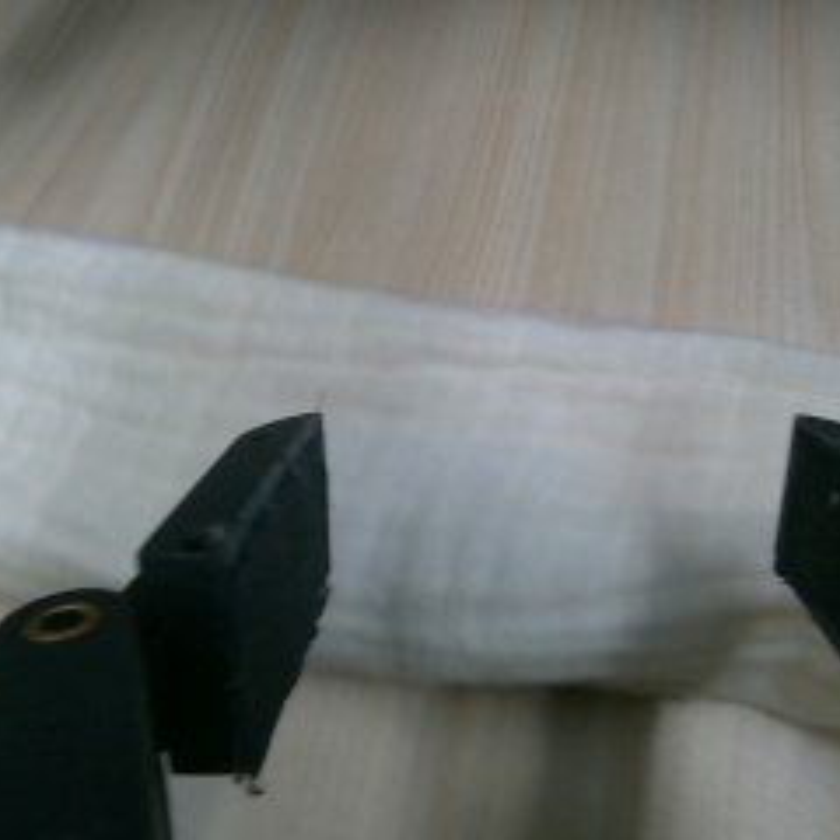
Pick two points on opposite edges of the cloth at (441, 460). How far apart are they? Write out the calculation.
Real span ≈ 7.6 cm
Edge pixels: (407, 676), (465, 309)
Apparent span = √((465 - 407)² + (676 - 309)²) = 372 px
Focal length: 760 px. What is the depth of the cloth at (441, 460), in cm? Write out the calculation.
Distance from the camera = focal length × real span / apparent span = 760 × 7.6 / 372 = 15.5 cm
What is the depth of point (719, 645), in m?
0.135
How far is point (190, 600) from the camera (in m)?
0.067
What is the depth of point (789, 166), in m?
0.183
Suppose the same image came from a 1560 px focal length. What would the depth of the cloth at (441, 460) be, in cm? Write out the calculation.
Distance from the camera = focal length × real span / apparent span = 1560 × 7.6 / 372 = 31.9 cm
